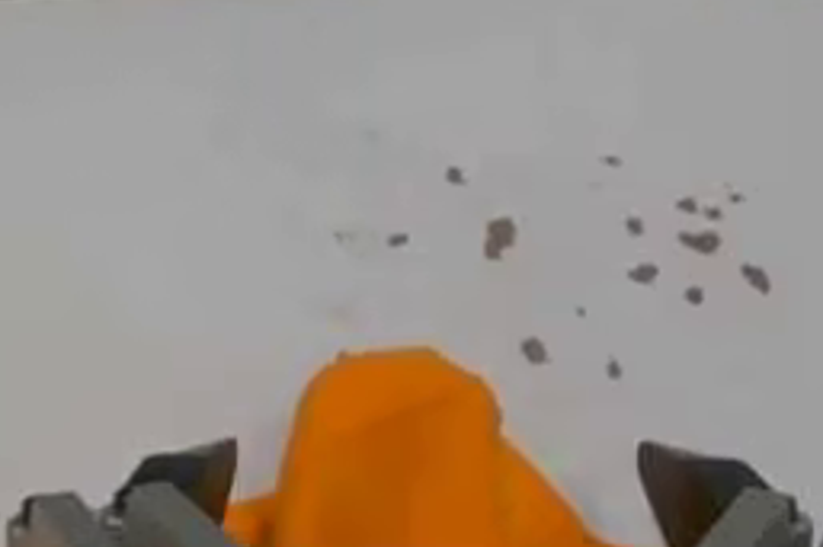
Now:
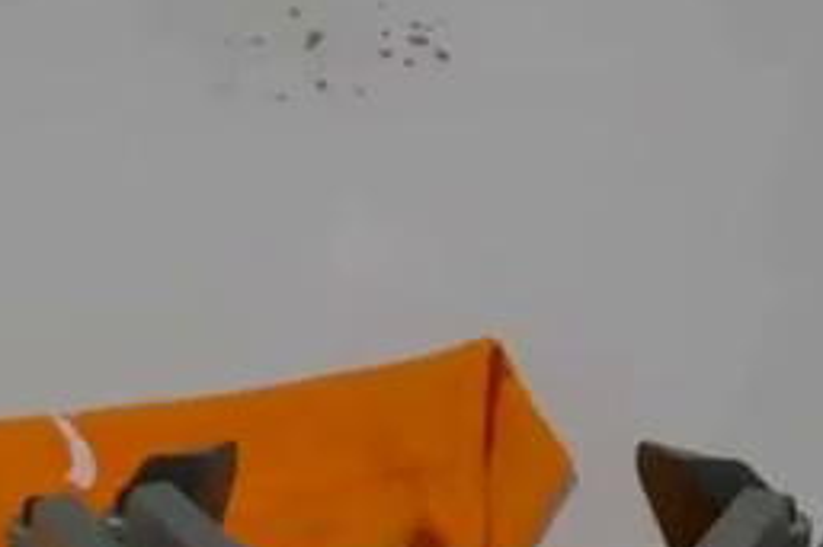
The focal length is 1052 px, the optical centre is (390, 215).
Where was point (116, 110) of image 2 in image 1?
[132, 416]
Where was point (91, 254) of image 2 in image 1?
out of view
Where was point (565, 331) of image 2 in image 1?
out of view
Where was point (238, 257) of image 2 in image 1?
out of view
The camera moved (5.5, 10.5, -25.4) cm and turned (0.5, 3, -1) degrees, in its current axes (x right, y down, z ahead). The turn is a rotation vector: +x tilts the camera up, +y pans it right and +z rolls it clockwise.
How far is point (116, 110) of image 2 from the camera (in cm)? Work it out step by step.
Same point in image 1: (132, 416)
Lens distortion: small
Without the rotation = (132, 416) rotated by (-0.5, -3, 1) degrees = (69, 423)
Parallax in y = 423 - 110 = 313 px
Pixels from centre = 423 - 215 = 208 px
Depth = (focal length * move down - pixels from centre * move ahead) / parallax = (1052 * 10.5 - 208 * (-25.4)) / 313 = (11046 - (-5283.2)) / 313 = 16329.2 / 313 = 52.2 cm
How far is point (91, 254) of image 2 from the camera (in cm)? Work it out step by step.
Same point in image 1: out of view, so can't triangulate
Depth ≈ 44.0 cm
